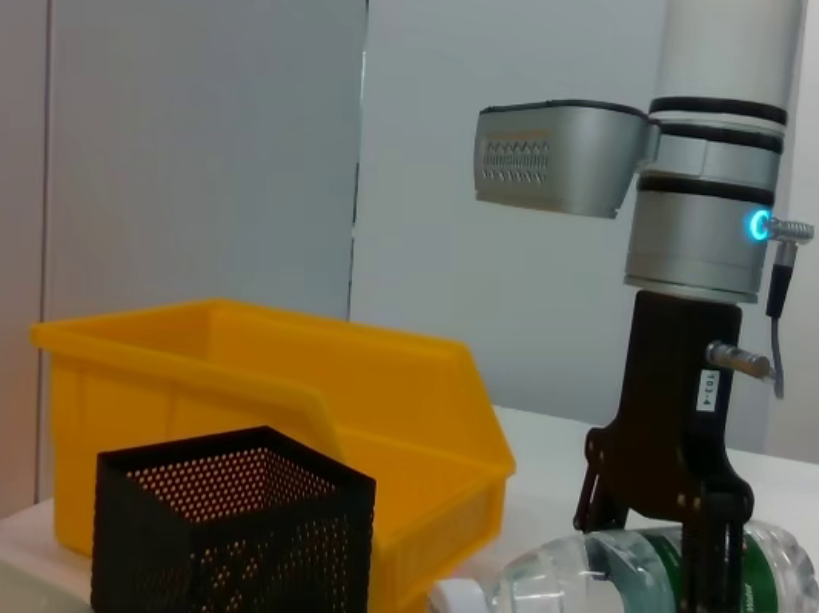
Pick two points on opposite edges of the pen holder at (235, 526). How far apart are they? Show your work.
True span: about 9.6 cm
Opposite edges: (94, 521), (372, 521)
Span in pixels = 372 - 94 = 278 px
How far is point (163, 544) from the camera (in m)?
0.287
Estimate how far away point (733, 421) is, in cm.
86.7
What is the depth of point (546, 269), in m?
0.887
